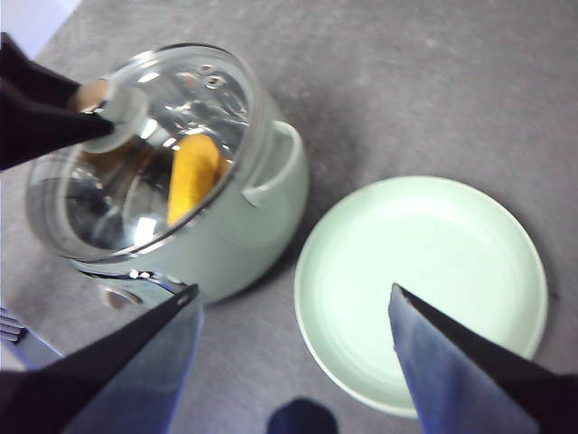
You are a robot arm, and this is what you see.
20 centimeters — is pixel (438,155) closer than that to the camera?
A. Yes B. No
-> B. No
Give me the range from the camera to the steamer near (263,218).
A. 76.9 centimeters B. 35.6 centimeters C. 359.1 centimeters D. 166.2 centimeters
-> B. 35.6 centimeters
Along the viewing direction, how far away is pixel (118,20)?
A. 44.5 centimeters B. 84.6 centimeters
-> B. 84.6 centimeters
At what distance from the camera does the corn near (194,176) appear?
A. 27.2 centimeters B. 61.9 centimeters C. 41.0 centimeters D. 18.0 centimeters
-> C. 41.0 centimeters
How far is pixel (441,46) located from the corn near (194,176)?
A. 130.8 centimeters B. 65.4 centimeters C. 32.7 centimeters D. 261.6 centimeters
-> C. 32.7 centimeters
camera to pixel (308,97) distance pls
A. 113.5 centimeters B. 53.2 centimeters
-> B. 53.2 centimeters
